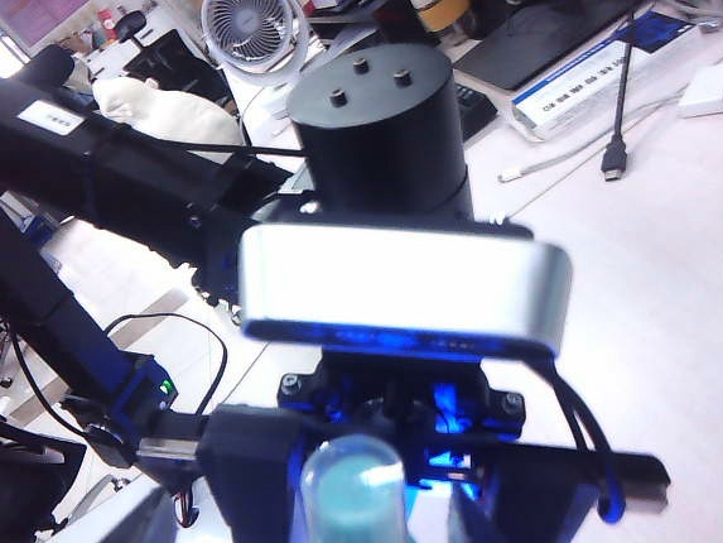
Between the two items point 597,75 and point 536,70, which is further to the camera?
point 536,70

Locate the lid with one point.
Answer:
[351, 498]

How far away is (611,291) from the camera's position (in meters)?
0.44

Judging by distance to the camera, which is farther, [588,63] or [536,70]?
[536,70]

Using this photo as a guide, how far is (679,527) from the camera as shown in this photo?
11.88 inches

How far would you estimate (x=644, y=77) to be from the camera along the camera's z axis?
60.8 centimetres

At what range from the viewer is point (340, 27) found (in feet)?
4.01

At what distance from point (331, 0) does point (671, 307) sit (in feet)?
2.93

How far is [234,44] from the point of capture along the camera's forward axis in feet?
3.63

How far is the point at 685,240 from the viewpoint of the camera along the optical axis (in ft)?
1.42

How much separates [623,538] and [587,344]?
0.14 meters

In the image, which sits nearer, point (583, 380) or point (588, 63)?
point (583, 380)

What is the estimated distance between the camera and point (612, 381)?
38.4 cm

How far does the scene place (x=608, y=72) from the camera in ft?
2.04

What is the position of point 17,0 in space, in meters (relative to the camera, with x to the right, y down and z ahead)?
(-2.327, -1.830, 3.906)

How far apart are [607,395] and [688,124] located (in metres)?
0.29

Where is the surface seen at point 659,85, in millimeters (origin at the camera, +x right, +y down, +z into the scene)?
(307, -192, 590)

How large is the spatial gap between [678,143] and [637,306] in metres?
0.19
